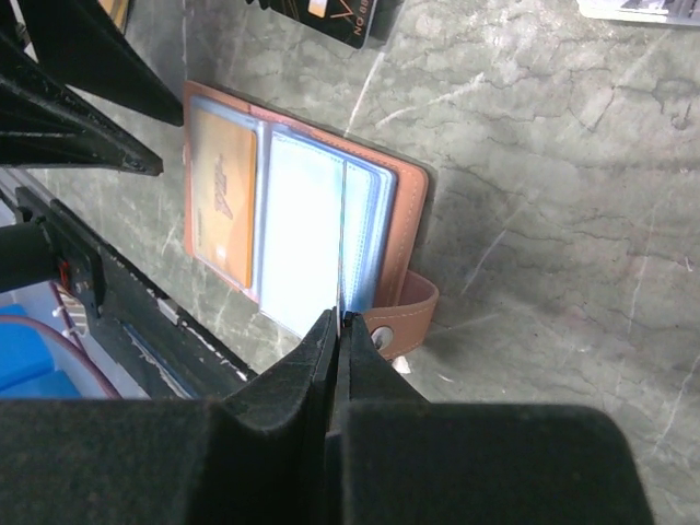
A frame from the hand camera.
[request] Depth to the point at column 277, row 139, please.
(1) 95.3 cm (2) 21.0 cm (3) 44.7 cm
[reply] (2) 21.0 cm
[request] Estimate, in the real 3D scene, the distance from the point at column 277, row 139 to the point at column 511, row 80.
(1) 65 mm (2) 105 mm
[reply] (2) 105 mm
